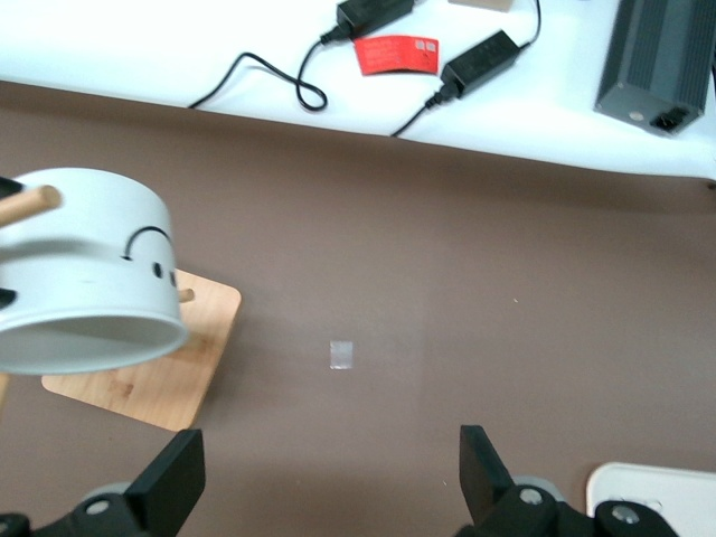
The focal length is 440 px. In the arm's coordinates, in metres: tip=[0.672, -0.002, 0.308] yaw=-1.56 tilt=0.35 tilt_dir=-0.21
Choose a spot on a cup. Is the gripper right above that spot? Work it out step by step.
Cup: at (84, 270)
Spot straight below the gripper: (330, 403)
Error right in the picture ≈ -0.114 m
Error up in the picture ≈ 0.071 m
Picture right, in the arm's axes = (cos(yaw), sin(yaw)) = (cos(-1.56), sin(-1.56)) = (0.011, -1.000)
Picture up, in the arm's axes = (-sin(yaw), cos(yaw)) = (1.000, 0.011)
Move = error right × picture right + error up × picture up = -0.114 × (0.011, -1.000) + 0.071 × (1.000, 0.011) = (0.070, 0.115) m
Target = tip + move = (0.672, -0.002) + (0.070, 0.115) = (0.742, 0.113) m
Distance to move = √(0.070² + 0.115²) = 0.135 m
Lined up (within 0.02 m)? 0.135 ≥ 0.02, so no
